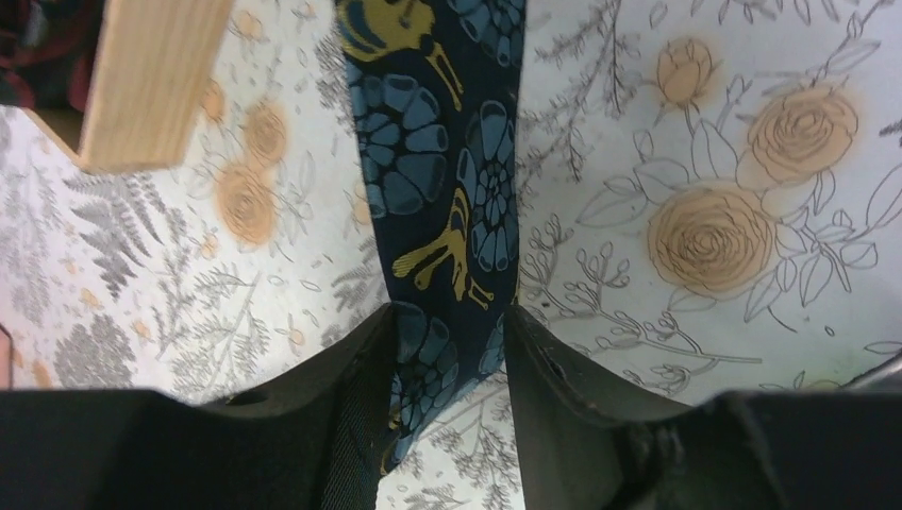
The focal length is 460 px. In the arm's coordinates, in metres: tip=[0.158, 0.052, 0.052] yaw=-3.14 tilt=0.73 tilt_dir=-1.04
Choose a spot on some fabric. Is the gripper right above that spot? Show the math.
Fabric: at (433, 53)
Spot straight below the gripper: (458, 311)
Error right in the picture ≈ -0.002 m
Error up in the picture ≈ 0.079 m
Picture right, in the arm's axes = (cos(yaw), sin(yaw)) = (cos(-3.14), sin(-3.14)) = (-1.000, -0.002)
Picture up, in the arm's axes = (-sin(yaw), cos(yaw)) = (0.002, -1.000)
Move = error right × picture right + error up × picture up = -0.002 × (-1.000, -0.002) + 0.079 × (0.002, -1.000) = (0.002, -0.079) m
New position = tip + move = (0.158, 0.052) + (0.002, -0.079) = (0.160, -0.027) m
Length of the move = √(0.002² + (-0.079)²) = 0.079 m
Lined up (within 0.02 m)? 0.079 ≥ 0.02, so no
